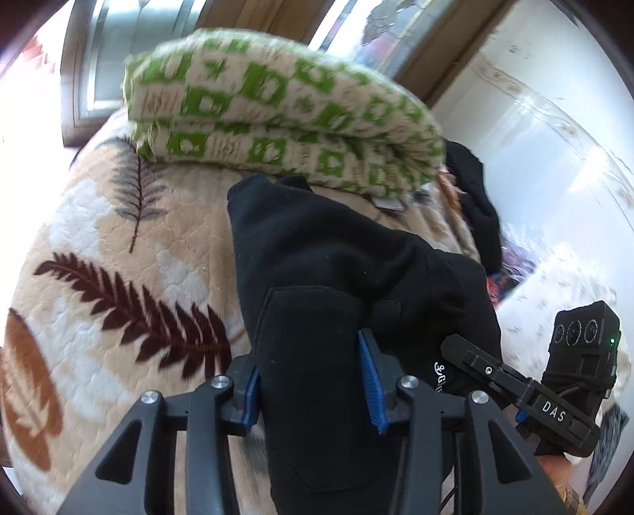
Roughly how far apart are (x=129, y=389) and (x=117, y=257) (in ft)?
0.372

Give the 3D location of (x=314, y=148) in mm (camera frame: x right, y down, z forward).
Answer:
(1, -162, 290)

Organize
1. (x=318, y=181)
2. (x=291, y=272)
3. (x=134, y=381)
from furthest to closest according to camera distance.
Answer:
(x=318, y=181) → (x=134, y=381) → (x=291, y=272)

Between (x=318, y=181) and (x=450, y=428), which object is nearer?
(x=450, y=428)

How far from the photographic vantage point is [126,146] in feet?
0.738

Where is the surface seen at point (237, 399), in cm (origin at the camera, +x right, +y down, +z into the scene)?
(-2.5, 4.3, 7.1)

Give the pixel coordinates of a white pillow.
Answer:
(555, 293)

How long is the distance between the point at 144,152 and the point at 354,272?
279 millimetres

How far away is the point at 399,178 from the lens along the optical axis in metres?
0.366

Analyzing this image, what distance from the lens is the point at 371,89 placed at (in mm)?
217

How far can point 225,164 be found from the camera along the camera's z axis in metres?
0.261

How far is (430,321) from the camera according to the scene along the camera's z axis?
133mm

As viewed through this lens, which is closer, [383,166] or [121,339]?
[121,339]

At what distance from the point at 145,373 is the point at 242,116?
24.5 centimetres

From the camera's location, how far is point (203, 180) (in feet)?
0.811

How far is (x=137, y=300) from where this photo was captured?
0.526 feet

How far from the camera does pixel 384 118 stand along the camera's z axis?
0.248 m

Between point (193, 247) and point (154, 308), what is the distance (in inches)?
2.63

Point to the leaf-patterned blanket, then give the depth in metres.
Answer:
(119, 277), 0.159 metres

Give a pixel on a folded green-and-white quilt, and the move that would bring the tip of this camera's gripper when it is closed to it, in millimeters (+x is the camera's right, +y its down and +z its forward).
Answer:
(277,119), offset (-37, -197, 89)

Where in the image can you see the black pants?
(337,269)
